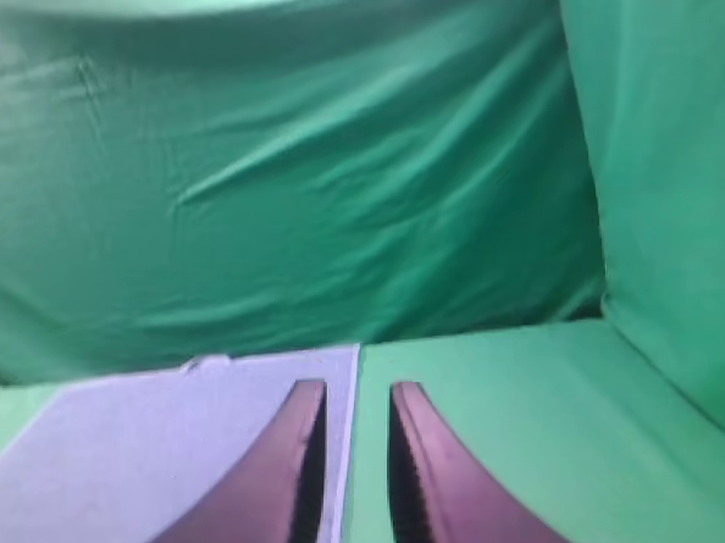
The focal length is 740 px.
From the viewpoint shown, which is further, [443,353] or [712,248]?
[443,353]

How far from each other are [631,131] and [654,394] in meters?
0.22

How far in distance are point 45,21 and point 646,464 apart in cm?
65.6

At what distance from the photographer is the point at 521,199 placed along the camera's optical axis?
30.35 inches

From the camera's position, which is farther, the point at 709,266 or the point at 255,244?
the point at 255,244

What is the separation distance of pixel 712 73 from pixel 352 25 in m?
0.32

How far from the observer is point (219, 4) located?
0.68 meters

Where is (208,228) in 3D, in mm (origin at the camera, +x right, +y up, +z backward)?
(-172, 48, -823)

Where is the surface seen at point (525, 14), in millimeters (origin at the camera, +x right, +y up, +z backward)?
(147, 233, -686)

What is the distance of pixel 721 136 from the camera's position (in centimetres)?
49.7

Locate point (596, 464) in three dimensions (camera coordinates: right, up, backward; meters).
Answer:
(0.177, -0.147, -0.570)

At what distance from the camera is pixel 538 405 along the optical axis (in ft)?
2.16

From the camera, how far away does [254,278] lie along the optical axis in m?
0.85

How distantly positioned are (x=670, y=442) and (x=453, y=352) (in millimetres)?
254

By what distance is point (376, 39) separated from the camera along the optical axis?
0.70m

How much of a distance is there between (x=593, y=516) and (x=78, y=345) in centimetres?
65.4

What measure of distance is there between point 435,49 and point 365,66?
0.07 metres

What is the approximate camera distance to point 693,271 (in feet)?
1.88

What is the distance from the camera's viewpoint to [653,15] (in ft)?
1.79

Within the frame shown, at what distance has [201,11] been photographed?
70.1 cm

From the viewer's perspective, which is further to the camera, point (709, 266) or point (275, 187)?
point (275, 187)
